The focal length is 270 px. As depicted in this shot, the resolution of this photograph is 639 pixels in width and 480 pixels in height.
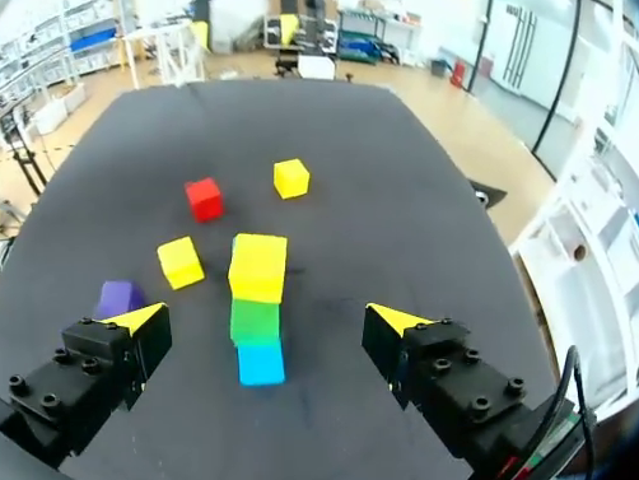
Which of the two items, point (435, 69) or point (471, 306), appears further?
point (435, 69)

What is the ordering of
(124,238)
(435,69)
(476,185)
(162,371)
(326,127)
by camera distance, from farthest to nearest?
(435,69)
(476,185)
(326,127)
(124,238)
(162,371)

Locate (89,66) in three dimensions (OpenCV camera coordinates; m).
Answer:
(-3.497, -2.677, 2.352)

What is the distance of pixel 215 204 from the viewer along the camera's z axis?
26.0 cm

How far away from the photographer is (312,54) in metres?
2.19

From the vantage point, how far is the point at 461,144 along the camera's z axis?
2.23m

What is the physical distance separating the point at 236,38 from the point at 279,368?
4.30m

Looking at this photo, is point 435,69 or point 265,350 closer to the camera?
point 265,350

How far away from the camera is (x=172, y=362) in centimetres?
17.7

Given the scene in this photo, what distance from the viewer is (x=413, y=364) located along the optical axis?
0.07 metres

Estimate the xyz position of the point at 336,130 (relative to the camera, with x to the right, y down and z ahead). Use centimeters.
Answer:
(3.2, -17.8, 41.6)

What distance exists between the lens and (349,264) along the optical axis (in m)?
0.26

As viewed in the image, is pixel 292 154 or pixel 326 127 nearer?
pixel 292 154

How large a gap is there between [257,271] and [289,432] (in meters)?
0.13

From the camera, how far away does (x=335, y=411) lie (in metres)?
0.18

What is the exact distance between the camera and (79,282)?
19.0 centimetres

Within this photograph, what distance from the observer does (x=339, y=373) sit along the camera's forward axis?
0.20 m

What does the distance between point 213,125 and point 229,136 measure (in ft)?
0.16

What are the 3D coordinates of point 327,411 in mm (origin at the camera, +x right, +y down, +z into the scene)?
(12, 133, 178)

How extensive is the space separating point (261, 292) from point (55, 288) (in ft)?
0.79

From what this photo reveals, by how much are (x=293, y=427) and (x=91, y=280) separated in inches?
9.17

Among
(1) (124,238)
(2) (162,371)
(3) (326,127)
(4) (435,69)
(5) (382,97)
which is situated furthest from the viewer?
(4) (435,69)

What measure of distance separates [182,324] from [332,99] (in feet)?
1.58
